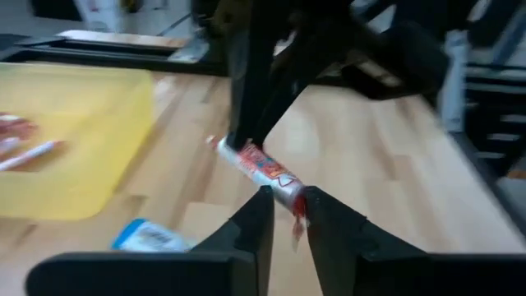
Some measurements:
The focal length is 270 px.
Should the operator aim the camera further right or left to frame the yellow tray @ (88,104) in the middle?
left

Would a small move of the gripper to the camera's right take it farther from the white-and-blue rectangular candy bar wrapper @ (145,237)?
yes

